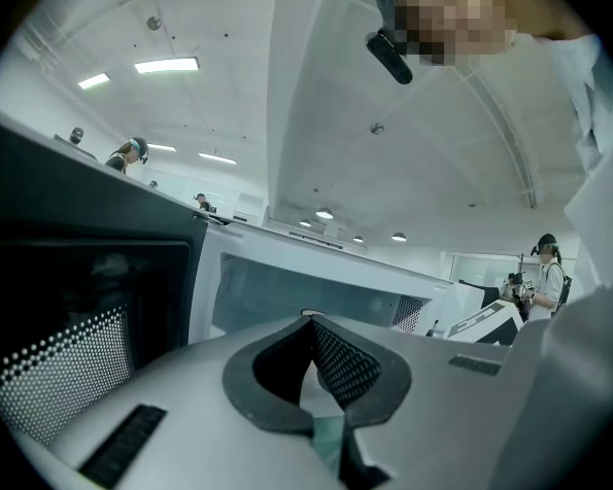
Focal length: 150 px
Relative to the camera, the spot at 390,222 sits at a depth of 225.3 inches.
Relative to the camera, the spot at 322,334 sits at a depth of 3.6 inches.
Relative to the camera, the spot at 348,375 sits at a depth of 2.6 inches.
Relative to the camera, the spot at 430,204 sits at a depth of 150.9 inches.
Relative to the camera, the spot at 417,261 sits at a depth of 216.9 inches.
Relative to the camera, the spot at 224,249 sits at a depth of 5.4 inches.
